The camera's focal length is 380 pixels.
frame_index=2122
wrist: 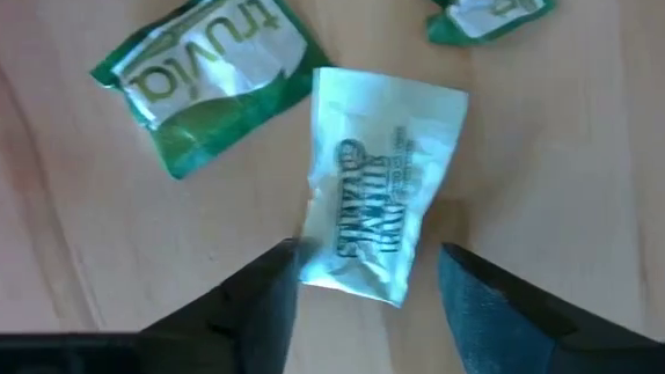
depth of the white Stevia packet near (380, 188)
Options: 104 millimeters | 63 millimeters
104 millimeters
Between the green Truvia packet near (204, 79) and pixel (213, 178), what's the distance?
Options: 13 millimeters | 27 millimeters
27 millimeters
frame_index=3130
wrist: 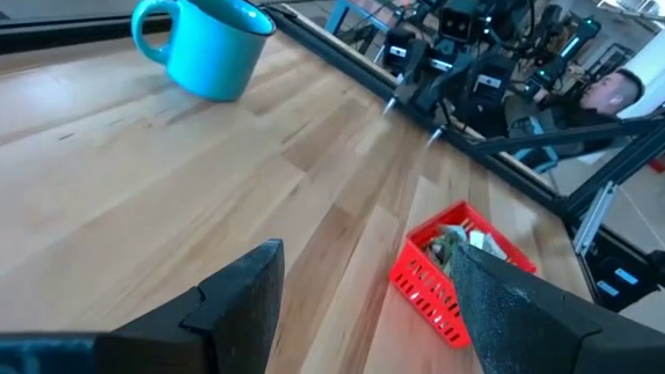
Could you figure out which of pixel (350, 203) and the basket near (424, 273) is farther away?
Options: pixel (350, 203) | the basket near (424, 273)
pixel (350, 203)
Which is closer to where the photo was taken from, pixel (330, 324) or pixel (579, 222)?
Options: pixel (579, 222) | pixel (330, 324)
pixel (330, 324)
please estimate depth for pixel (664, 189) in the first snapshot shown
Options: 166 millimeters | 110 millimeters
110 millimeters
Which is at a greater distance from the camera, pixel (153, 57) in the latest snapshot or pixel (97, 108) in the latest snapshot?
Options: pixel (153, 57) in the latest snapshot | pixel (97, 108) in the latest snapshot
pixel (153, 57) in the latest snapshot
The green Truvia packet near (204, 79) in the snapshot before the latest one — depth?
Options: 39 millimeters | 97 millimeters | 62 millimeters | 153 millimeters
97 millimeters
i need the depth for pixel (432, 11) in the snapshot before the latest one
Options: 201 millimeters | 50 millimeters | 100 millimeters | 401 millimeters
100 millimeters
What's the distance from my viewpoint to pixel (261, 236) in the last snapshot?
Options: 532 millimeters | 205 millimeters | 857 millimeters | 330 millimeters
330 millimeters
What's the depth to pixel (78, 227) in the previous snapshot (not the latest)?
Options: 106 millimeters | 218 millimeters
106 millimeters
